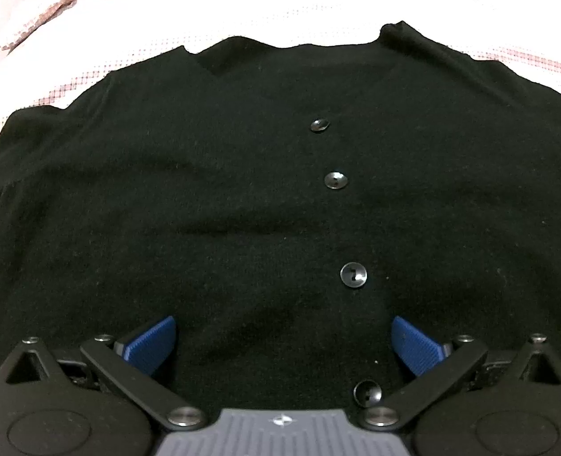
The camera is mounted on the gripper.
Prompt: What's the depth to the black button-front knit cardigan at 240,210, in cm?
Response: approximately 18.0 cm

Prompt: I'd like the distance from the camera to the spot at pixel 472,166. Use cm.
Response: approximately 19.2 cm

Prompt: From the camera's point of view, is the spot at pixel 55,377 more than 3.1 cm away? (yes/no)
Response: yes

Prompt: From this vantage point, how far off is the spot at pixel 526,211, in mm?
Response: approximately 168 mm

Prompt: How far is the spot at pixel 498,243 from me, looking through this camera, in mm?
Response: approximately 156 mm

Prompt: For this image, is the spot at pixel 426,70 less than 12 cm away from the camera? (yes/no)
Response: no

